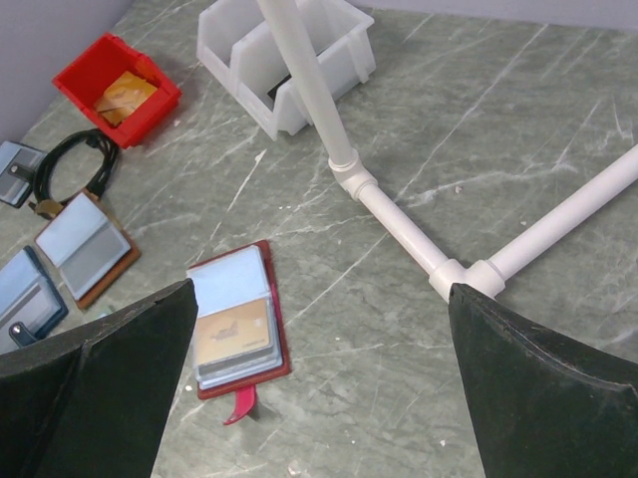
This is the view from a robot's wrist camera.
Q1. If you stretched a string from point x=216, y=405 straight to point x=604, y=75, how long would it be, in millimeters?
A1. ~550 mm

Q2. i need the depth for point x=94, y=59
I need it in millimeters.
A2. ~705 mm

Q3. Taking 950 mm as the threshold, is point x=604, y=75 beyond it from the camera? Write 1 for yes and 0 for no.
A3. 0

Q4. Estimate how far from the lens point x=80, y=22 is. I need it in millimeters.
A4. ~833 mm

